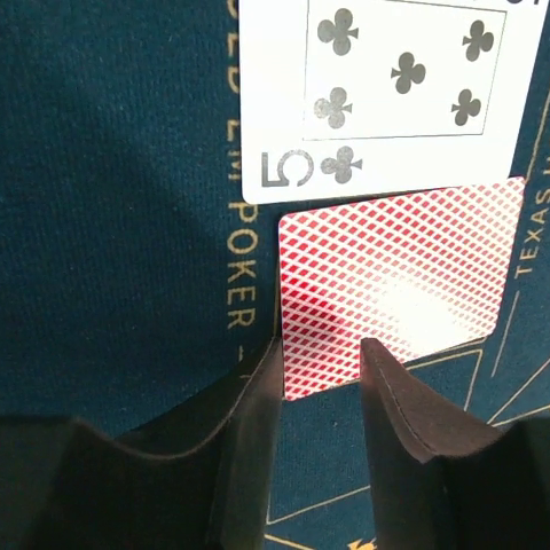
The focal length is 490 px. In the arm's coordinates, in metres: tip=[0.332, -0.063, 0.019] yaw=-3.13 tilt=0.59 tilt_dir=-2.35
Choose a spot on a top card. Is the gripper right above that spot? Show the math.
Top card: pixel (382, 111)
Spot straight below the gripper: (316, 335)
Gap right in the image ≈ 0.019 m
Gap up in the image ≈ 0.066 m
Image right, in the arm's axes = (cos(yaw), sin(yaw)) = (cos(-3.13), sin(-3.13)) = (-1.000, -0.012)
Image up, in the arm's axes = (-sin(yaw), cos(yaw)) = (0.012, -1.000)
Move = gap right × image right + gap up × image up = 0.019 × (-1.000, -0.012) + 0.066 × (0.012, -1.000) = (-0.018, -0.066) m
Goal = tip + move = (0.332, -0.063) + (-0.018, -0.066) = (0.314, -0.129) m
Length of the move = √((-0.018)² + (-0.066)²) = 0.068 m
Lined up (within 0.02 m)? 0.068 ≥ 0.02, so no
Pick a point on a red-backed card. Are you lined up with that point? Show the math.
Red-backed card: pixel (392, 262)
Spot straight below the gripper: (316, 335)
Gap right in the image ≈ 0.026 m
Gap up in the image ≈ 0.020 m
Image right, in the arm's axes = (cos(yaw), sin(yaw)) = (cos(-3.13), sin(-3.13)) = (-1.000, -0.012)
Image up, in the arm's axes = (-sin(yaw), cos(yaw)) = (0.012, -1.000)
Move = gap right × image right + gap up × image up = 0.026 × (-1.000, -0.012) + 0.020 × (0.012, -1.000) = (-0.026, -0.020) m
Goal = tip + move = (0.332, -0.063) + (-0.026, -0.020) = (0.306, -0.083) m
Length of the move = √((-0.026)² + (-0.020)²) = 0.033 m
Lined up (within 0.02 m)? 0.033 ≥ 0.02, so no
